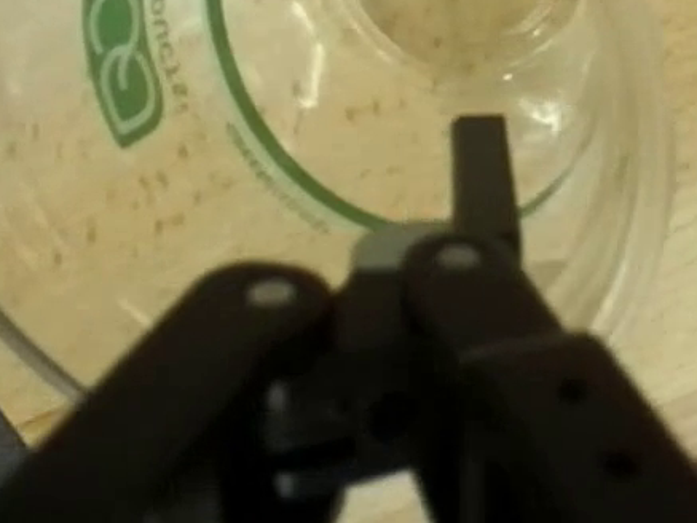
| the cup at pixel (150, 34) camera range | 0.256 meters |
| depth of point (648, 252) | 0.238 meters |
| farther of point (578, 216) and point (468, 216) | Point (578, 216) |
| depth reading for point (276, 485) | 0.120 meters |
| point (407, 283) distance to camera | 0.122 meters |
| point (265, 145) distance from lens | 0.260 meters |
